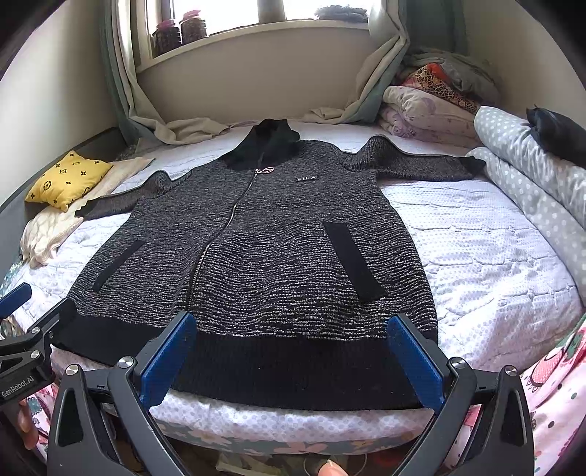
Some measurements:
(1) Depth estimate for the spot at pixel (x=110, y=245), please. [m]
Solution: Roughly 0.322 meters.
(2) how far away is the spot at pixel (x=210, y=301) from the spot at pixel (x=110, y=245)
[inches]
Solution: Roughly 10.9 inches.
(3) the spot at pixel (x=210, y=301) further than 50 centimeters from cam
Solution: Nope.
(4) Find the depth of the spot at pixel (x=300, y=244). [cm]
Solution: Roughly 25.9 centimeters.
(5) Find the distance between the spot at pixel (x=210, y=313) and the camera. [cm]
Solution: Roughly 21.1 centimeters.
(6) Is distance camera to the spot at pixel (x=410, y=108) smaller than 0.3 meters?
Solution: Nope.
